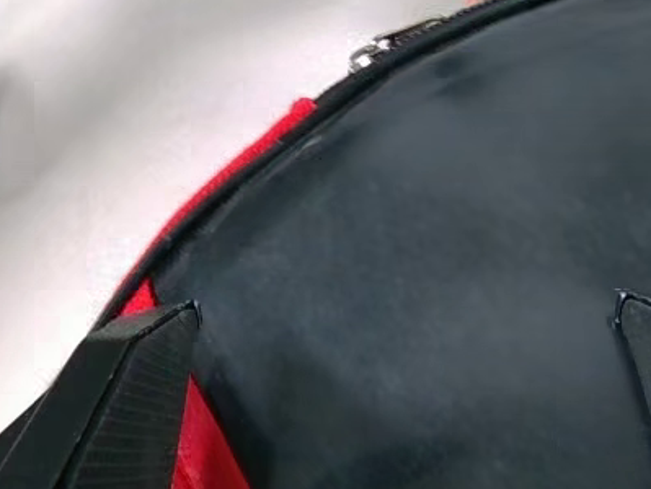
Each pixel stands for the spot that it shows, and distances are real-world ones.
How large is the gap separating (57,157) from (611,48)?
0.484ft

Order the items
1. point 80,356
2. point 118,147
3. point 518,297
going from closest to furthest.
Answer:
point 80,356 → point 518,297 → point 118,147

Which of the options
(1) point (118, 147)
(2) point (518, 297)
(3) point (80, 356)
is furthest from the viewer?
(1) point (118, 147)

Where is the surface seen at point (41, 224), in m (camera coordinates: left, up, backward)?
(0.077, 0.005, -0.175)

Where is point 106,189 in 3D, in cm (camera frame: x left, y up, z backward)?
(5.9, 1.5, -17.6)

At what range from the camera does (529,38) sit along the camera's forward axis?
0.132m

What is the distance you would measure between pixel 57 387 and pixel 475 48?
0.336 ft

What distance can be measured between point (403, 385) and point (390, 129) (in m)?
0.051

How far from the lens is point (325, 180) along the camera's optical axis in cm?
12.5

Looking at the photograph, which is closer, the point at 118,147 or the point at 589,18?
the point at 589,18

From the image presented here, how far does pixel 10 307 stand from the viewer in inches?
6.39

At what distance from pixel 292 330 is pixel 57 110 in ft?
0.417

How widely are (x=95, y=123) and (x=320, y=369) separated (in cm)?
12.1

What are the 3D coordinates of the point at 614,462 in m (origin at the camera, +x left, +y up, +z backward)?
(-0.043, -0.033, -0.094)

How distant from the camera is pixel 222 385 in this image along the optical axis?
10.8cm

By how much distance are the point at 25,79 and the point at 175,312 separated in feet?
0.500

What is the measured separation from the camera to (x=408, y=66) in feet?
0.434

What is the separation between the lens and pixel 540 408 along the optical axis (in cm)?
10.0

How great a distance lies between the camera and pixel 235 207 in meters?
0.126

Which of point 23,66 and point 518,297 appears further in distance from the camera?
point 23,66

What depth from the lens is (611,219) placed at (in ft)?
0.374

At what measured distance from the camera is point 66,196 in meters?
0.179
